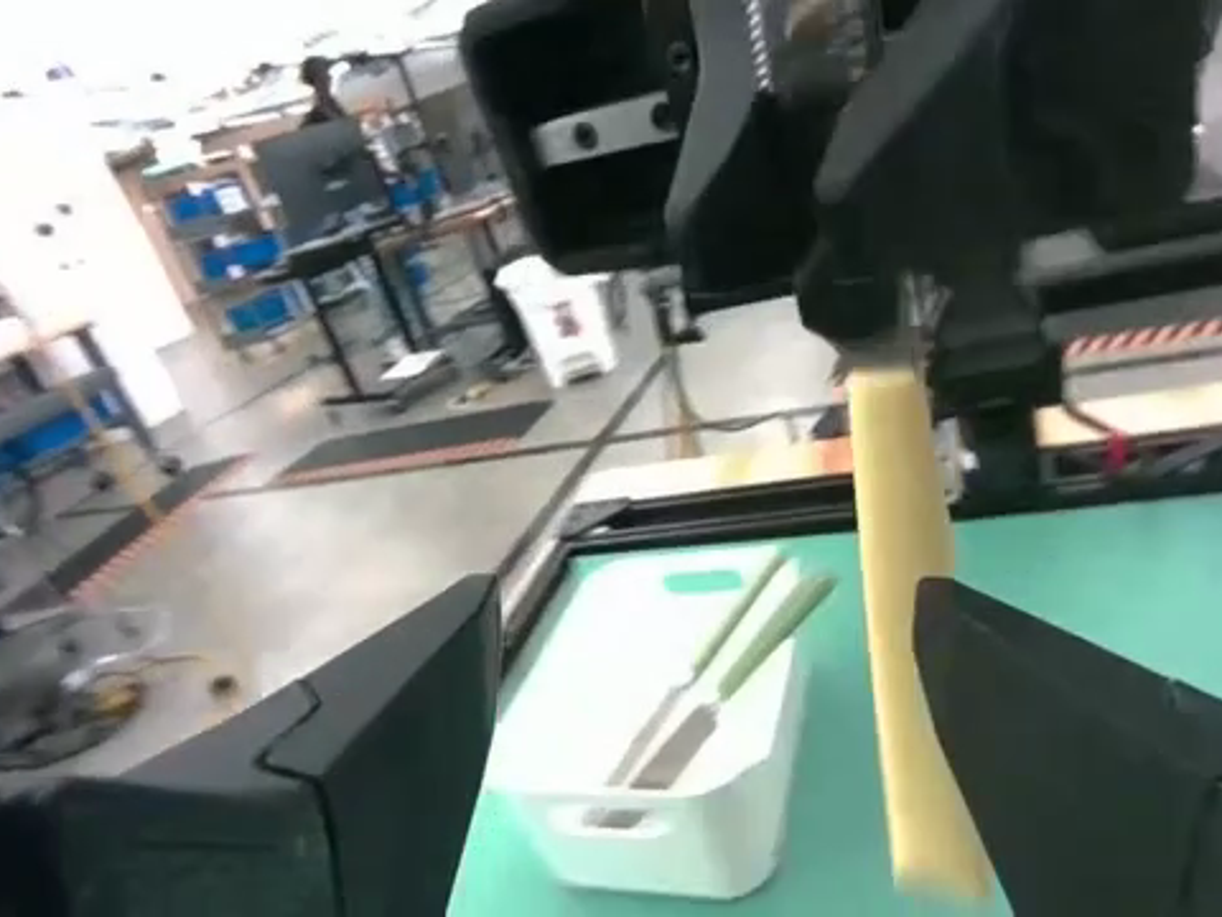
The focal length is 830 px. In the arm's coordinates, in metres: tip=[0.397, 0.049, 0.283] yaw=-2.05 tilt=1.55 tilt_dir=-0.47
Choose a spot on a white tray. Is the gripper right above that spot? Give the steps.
White tray: at (696, 841)
Going straight down, the gripper lands: below the picture
Error right in the picture ≈ -0.049 m
Error up in the picture ≈ 0.188 m
Picture right, in the arm's axes = (cos(yaw), sin(yaw)) = (cos(-2.05), sin(-2.05)) = (-0.461, -0.887)
Picture up, in the arm's axes = (-sin(yaw), cos(yaw)) = (0.887, -0.461)
Move = error right × picture right + error up × picture up = -0.049 × (-0.461, -0.887) + 0.188 × (0.887, -0.461) = (0.189, -0.043) m
Target = tip + move = (0.397, 0.049) + (0.189, -0.043) = (0.586, 0.006) m
Distance to move = √(0.189² + (-0.043)²) = 0.194 m
Lined up (within 0.02 m)? 0.194 ≥ 0.02, so no
